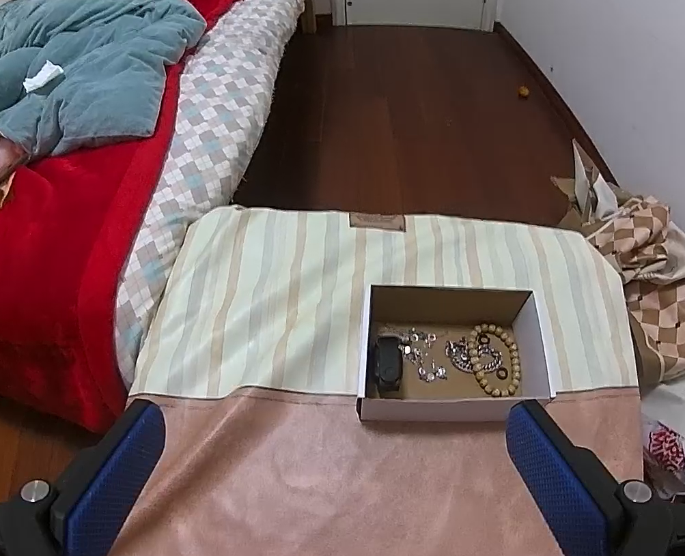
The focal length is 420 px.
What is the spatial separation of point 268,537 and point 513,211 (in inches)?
45.06

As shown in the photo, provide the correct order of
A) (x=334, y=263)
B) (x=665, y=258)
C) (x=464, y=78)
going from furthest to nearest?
(x=464, y=78), (x=665, y=258), (x=334, y=263)

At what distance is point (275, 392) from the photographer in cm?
41.2

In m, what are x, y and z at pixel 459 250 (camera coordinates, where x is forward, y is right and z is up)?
(0.527, 0.152, 0.036)

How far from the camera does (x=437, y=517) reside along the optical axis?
34.4 cm

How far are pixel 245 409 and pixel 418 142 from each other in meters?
1.23

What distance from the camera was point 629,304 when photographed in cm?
77.9

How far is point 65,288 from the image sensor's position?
1.448 ft

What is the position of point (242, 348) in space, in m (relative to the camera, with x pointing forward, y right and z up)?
(0.449, -0.110, -0.078)

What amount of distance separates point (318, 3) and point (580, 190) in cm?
184.8

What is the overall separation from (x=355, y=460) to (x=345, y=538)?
7.9 centimetres

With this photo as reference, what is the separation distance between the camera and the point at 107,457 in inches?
3.00

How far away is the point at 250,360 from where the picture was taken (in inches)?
17.24

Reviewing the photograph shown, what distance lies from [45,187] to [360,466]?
63.4 cm

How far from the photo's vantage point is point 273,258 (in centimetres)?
52.7

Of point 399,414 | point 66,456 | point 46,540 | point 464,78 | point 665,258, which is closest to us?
point 46,540

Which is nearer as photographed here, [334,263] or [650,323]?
[334,263]

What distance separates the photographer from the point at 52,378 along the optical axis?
506mm

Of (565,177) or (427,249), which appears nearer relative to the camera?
(427,249)

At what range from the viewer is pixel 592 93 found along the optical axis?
123.3 centimetres

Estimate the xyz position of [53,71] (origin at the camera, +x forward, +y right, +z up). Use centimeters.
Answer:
(63.2, -59.1, 42.8)

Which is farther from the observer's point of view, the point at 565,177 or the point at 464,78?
the point at 464,78

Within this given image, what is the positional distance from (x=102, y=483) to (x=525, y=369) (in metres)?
0.42
